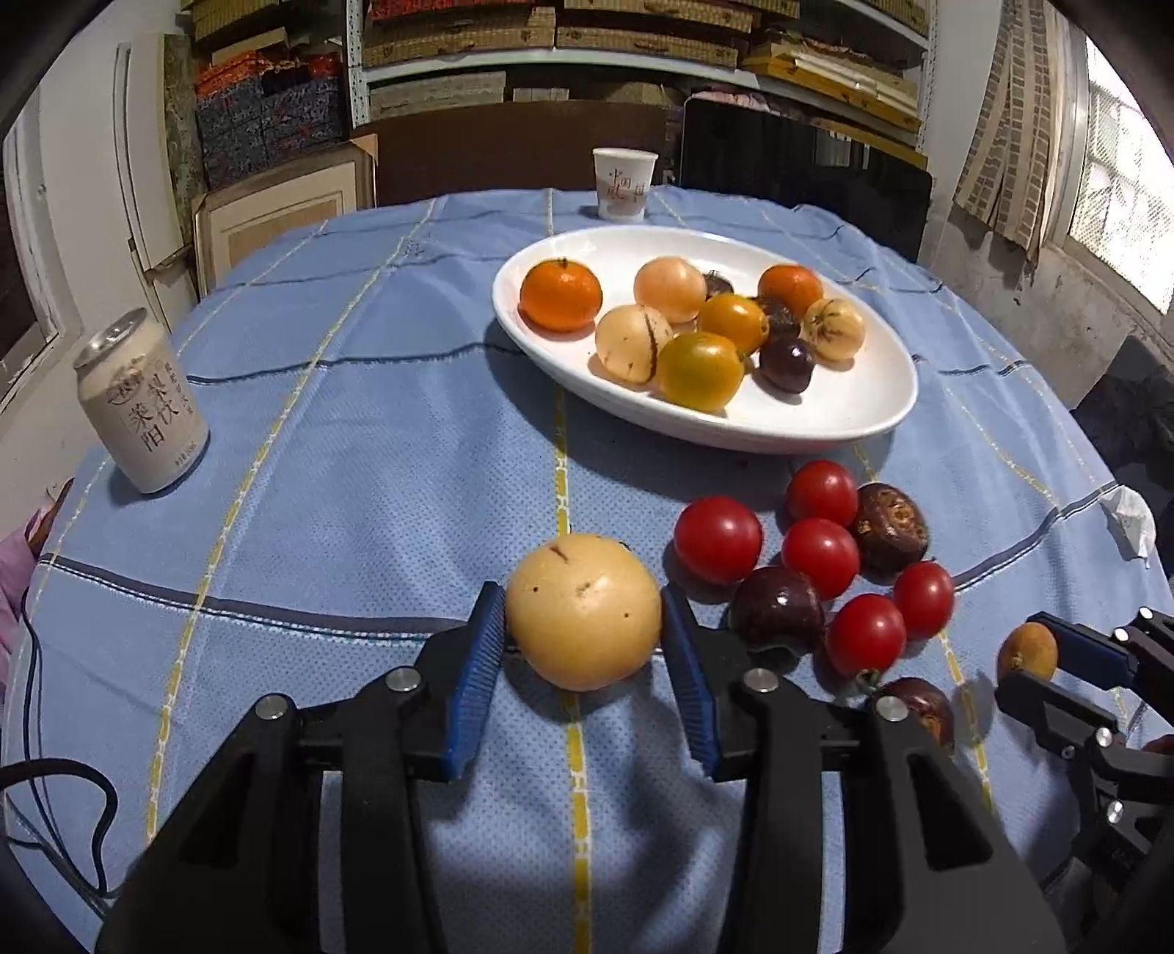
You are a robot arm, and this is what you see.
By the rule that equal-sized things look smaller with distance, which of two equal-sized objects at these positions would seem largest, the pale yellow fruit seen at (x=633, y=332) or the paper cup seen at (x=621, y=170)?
The pale yellow fruit

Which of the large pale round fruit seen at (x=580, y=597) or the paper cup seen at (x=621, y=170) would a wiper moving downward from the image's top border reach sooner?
The paper cup

